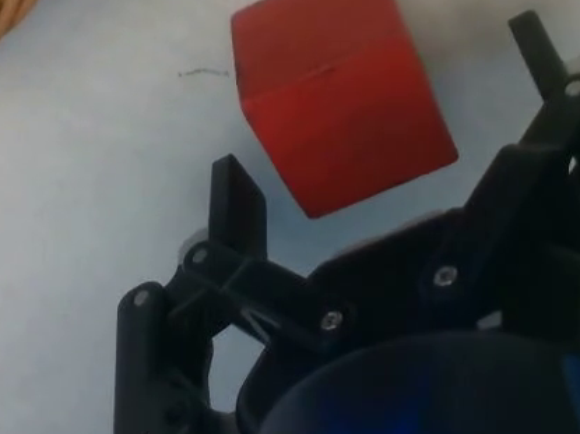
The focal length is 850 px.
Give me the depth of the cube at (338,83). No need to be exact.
0.22m
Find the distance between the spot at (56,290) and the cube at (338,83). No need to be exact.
0.17m
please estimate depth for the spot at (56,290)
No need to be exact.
0.34m
